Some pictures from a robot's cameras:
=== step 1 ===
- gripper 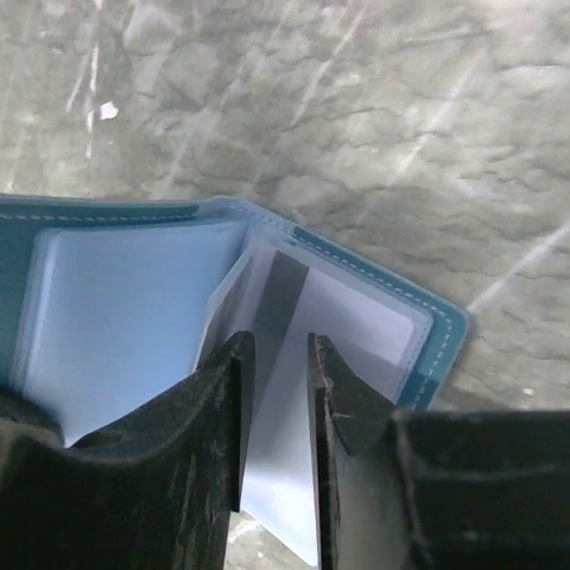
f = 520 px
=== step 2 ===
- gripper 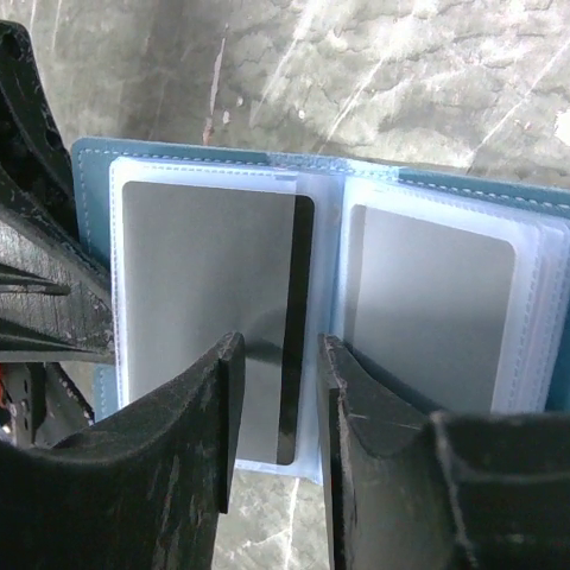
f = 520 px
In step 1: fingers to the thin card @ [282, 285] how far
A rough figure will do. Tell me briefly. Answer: Measured from the fingertips, the thin card @ [282, 285] is 0.02 m away.
